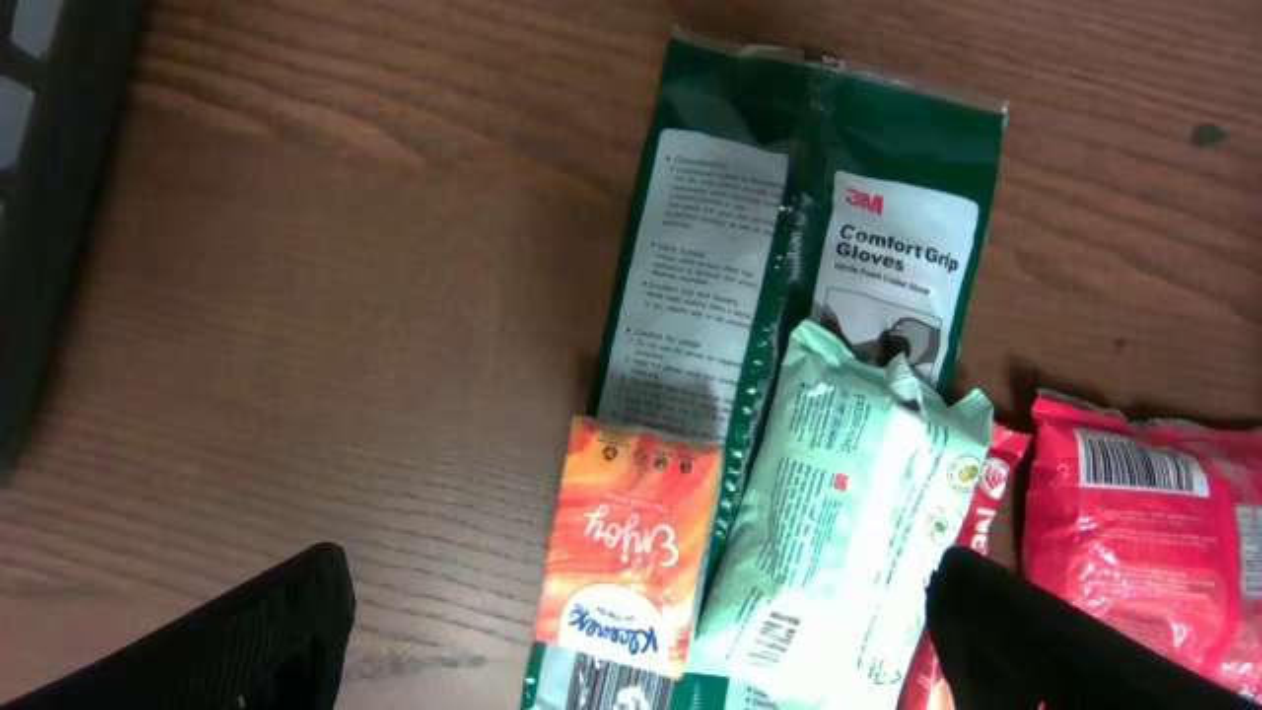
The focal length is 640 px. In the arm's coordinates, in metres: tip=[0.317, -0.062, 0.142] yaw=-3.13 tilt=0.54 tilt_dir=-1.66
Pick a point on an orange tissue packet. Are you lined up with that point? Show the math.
Orange tissue packet: pixel (637, 496)
Spot straight below the gripper: (609, 490)
Offset right in the image ≈ 0.009 m
Offset up in the image ≈ -0.001 m
Image right, in the arm's axes = (cos(yaw), sin(yaw)) = (cos(-3.13), sin(-3.13)) = (-1.000, -0.012)
Image up, in the arm's axes = (-sin(yaw), cos(yaw)) = (0.012, -1.000)
Move = offset right × image right + offset up × image up = 0.009 × (-1.000, -0.012) + (-0.001) × (0.012, -1.000) = (-0.009, 0.001) m
Goal = tip + move = (0.317, -0.062) + (-0.009, 0.001) = (0.308, -0.061) m
Length of the move = √((-0.009)² + 0.001²) = 0.009 m
Lined up (within 0.02 m)? 0.009 < 0.02, so yes
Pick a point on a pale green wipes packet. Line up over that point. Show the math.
Pale green wipes packet: pixel (874, 452)
Spot straight below the gripper: (609, 490)
Offset right in the image ≈ 0.088 m
Offset up in the image ≈ 0.013 m
Image right, in the arm's axes = (cos(yaw), sin(yaw)) = (cos(-3.13), sin(-3.13)) = (-1.000, -0.012)
Image up, in the arm's axes = (-sin(yaw), cos(yaw)) = (0.012, -1.000)
Move = offset right × image right + offset up × image up = 0.088 × (-1.000, -0.012) + 0.013 × (0.012, -1.000) = (-0.088, -0.014) m
Goal = tip + move = (0.317, -0.062) + (-0.088, -0.014) = (0.229, -0.076) m
Length of the move = √((-0.088)² + (-0.014)²) = 0.089 m
Lined up before moving (within 0.02 m)? 0.089 ≥ 0.02, so no
